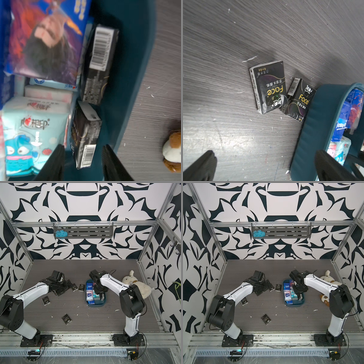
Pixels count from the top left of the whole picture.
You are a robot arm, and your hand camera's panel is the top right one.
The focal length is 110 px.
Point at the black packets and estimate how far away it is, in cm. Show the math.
Pixel: (269, 87)
Edge pixels: (265, 63), (275, 109)
Size in the image = √((275 − 265)² + (109 − 63)²) = 47 px
Real size ≈ 6.3 cm
Distance from the camera = focal length × real size / size in the image = 110 × 6.3 / 47 = 14.7 cm
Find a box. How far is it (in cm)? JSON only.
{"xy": [319, 119], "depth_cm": 19.9}
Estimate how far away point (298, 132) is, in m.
0.24
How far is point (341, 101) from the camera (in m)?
0.17
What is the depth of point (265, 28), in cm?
15.5
